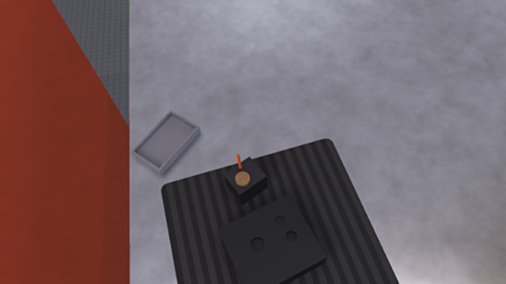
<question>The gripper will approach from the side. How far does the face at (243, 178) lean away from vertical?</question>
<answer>Roughly 89°</answer>
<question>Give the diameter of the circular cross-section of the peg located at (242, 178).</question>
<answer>Roughly 2.7 cm</answer>
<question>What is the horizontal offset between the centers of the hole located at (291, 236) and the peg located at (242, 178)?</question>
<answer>Roughly 13.4 cm</answer>
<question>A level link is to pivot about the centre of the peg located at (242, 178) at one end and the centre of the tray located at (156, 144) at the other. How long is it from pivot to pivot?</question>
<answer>Roughly 20.4 cm</answer>
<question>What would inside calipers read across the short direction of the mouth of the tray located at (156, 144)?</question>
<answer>Roughly 7.3 cm</answer>
